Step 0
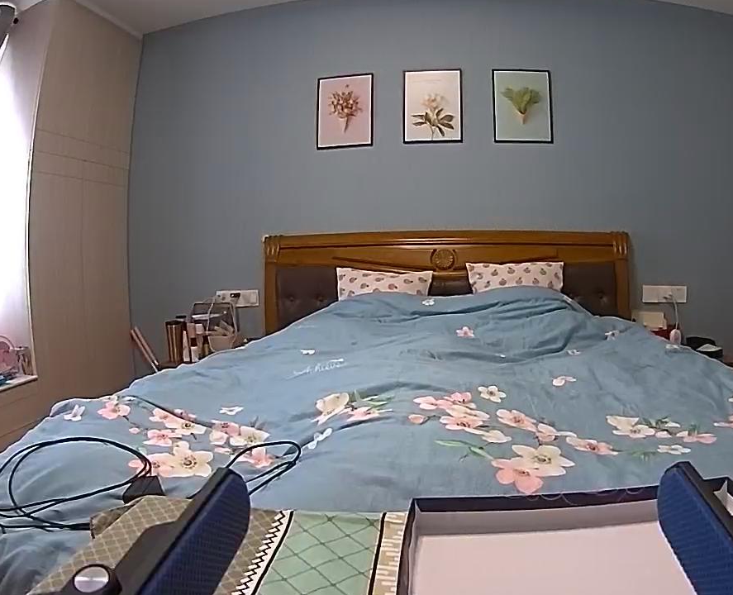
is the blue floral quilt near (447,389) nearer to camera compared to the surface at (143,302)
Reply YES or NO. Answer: YES
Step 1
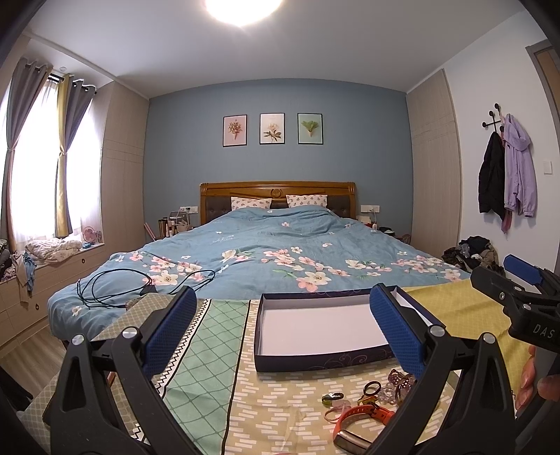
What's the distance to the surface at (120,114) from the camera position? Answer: 1.79 m
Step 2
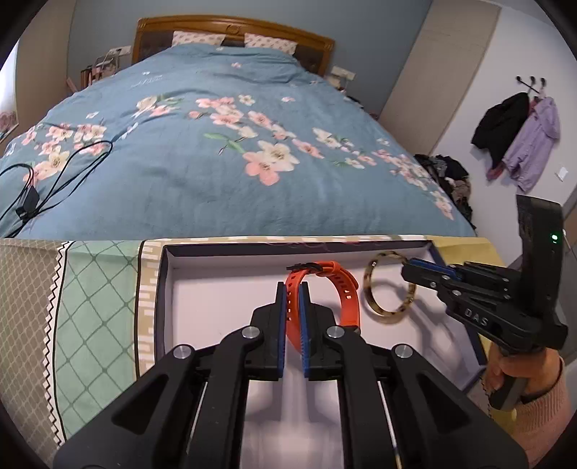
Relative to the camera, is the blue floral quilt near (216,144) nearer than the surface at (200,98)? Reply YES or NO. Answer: YES
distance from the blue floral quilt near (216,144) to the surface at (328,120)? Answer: 0.60 m
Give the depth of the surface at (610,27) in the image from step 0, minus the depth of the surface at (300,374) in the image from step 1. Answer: 1.99 m
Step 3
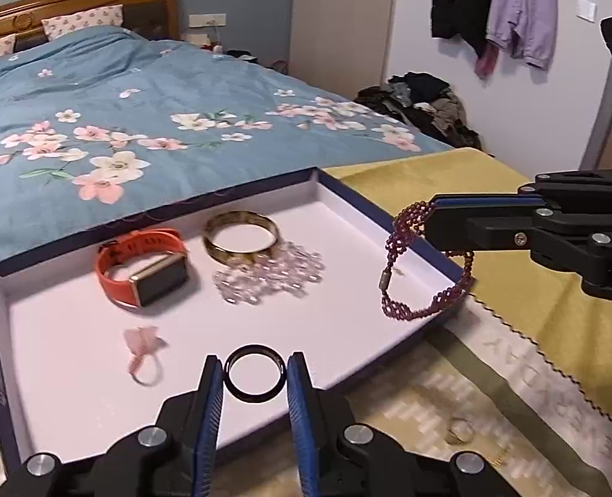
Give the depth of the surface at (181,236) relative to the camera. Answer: 0.28 m
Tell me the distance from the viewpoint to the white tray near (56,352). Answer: 0.18 m
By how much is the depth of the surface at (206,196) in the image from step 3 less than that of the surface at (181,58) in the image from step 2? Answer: 0.70 m
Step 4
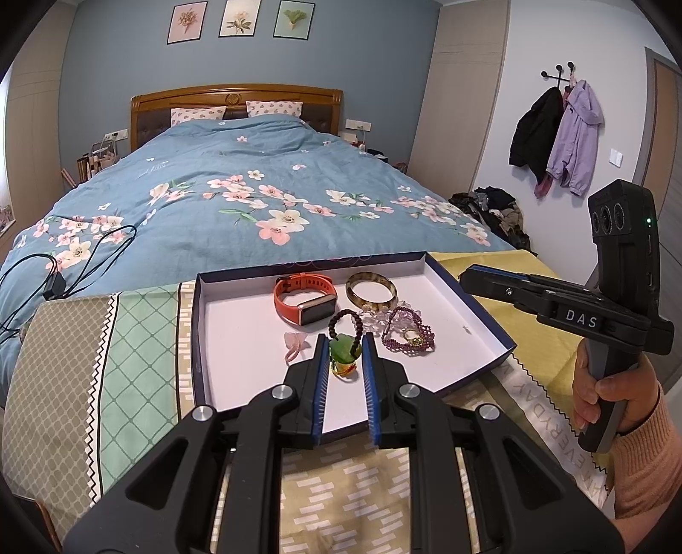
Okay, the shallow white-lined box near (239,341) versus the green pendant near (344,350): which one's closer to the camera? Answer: The green pendant
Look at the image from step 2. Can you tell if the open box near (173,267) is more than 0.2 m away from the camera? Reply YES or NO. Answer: NO
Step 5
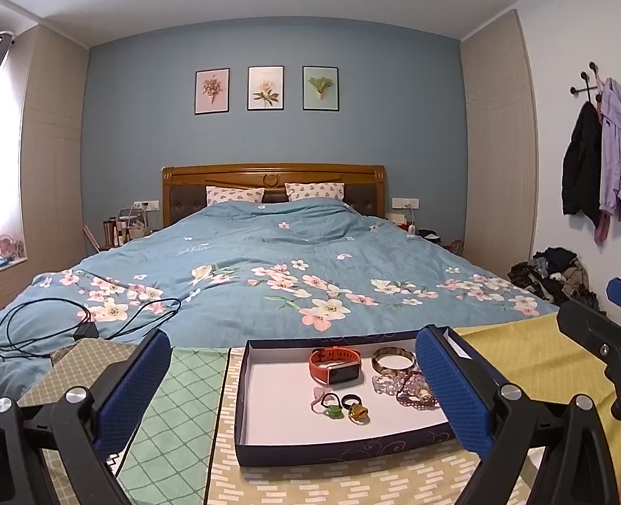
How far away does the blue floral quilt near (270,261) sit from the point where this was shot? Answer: 0.99 m
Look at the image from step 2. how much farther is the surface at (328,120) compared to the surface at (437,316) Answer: 0.61 m
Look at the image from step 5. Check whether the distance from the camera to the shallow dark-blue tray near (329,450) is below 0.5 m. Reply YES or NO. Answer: YES
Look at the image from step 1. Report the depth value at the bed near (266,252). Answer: 0.94 m
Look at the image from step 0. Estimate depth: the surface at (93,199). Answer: 2.48 m
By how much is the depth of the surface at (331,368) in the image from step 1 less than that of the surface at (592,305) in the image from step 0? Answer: 1.98 m
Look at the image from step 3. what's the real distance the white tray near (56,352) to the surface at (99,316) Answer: 0.04 m
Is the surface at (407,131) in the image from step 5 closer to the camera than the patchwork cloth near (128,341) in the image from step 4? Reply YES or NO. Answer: NO
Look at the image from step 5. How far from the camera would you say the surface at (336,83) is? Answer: 2.24 m
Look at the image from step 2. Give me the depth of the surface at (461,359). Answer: 0.17 m
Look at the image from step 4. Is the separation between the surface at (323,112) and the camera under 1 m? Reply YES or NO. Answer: NO
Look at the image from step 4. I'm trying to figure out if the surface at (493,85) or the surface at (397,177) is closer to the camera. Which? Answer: The surface at (397,177)
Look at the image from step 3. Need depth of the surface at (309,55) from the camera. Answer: 2.34 m
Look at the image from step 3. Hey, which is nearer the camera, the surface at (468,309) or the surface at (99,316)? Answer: The surface at (99,316)
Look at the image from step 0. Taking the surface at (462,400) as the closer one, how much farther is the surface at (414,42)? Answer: 1.49 m
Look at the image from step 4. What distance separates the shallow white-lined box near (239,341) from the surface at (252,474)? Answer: 0.19 m
